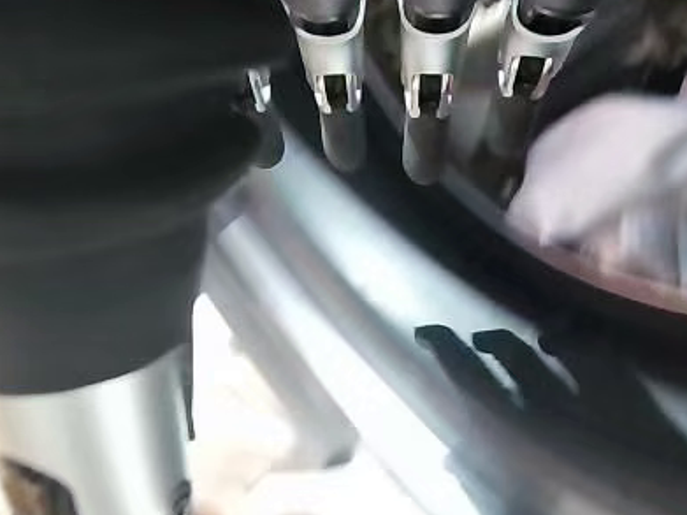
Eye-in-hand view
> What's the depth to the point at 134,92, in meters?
0.055 meters
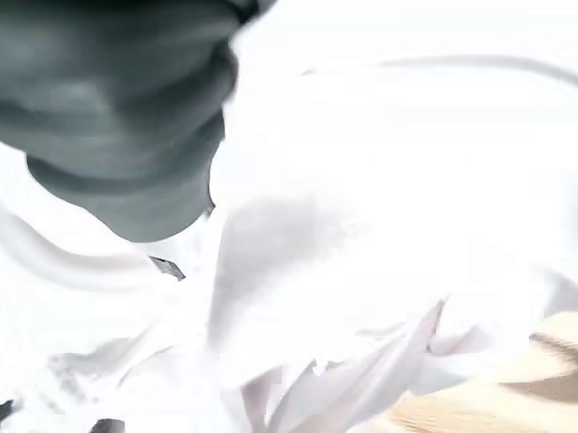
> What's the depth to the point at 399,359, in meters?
0.118 meters
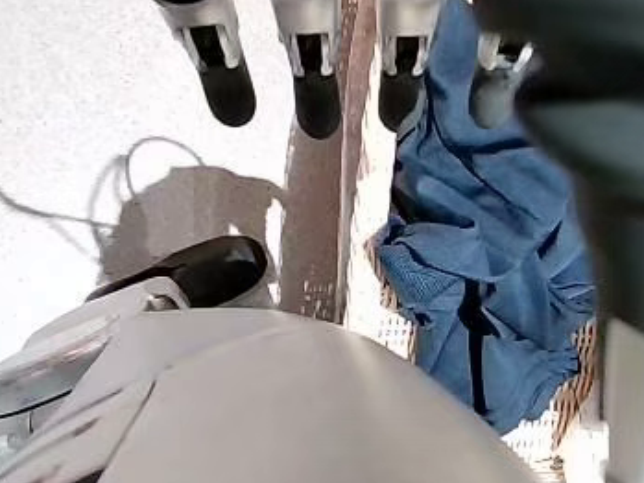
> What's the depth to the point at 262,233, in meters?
0.652 meters
